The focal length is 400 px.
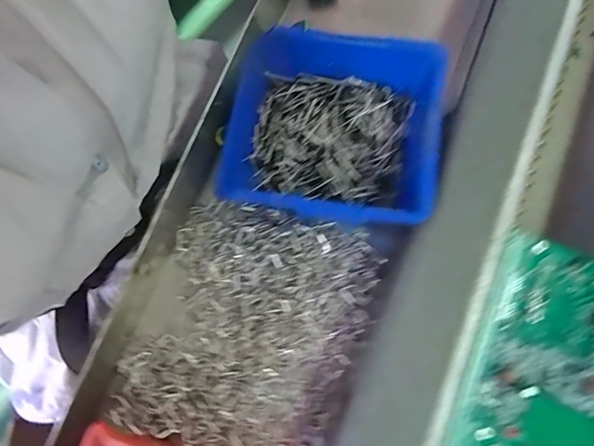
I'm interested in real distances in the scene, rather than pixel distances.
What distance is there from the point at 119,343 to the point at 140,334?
15 millimetres

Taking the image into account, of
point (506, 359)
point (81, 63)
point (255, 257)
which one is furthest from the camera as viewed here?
point (255, 257)

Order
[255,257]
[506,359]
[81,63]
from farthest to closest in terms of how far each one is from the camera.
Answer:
[255,257], [506,359], [81,63]

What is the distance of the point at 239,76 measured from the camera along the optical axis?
10.78 inches

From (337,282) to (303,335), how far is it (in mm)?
43

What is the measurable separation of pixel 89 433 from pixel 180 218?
0.150 metres

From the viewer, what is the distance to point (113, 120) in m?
0.213

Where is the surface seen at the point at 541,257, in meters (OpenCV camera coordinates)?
(0.142, 0.020, 0.239)

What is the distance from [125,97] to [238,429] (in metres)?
0.216

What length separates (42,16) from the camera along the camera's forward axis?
164 millimetres

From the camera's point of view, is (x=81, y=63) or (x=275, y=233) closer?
(x=81, y=63)

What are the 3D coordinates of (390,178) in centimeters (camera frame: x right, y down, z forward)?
(6.2, -3.0, 27.4)

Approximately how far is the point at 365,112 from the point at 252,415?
21.9 cm

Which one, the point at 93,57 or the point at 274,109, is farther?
the point at 274,109

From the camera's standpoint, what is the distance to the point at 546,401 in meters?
0.219

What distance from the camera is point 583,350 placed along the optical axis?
227 mm

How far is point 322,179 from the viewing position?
0.274 metres

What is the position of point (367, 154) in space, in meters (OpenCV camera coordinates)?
(0.048, -0.048, 0.280)

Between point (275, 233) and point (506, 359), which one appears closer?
point (506, 359)

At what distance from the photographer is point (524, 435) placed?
0.216 m

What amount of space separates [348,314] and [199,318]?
0.105 meters

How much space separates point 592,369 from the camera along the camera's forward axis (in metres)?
0.225

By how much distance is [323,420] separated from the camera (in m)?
0.257
